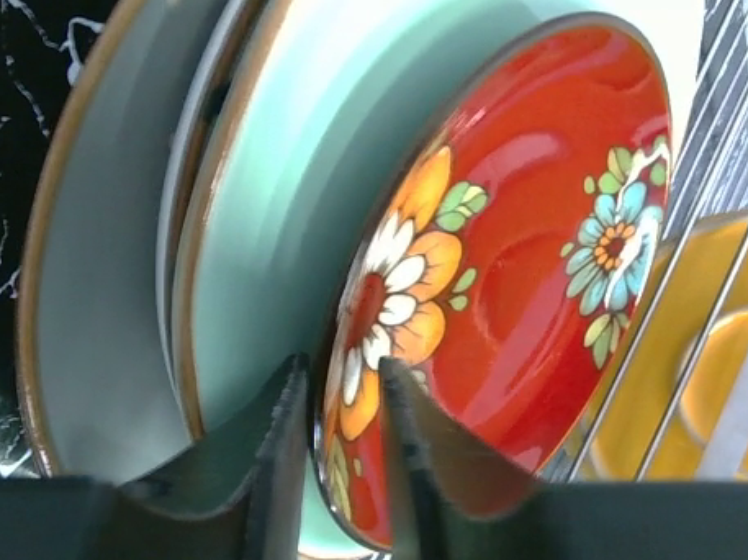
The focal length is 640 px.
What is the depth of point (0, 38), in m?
0.120
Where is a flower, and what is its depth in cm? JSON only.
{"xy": [392, 316], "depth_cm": 14.6}
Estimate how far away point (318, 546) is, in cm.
16.2
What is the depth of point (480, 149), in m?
0.146
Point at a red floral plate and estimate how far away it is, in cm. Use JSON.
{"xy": [501, 267], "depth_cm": 17.9}
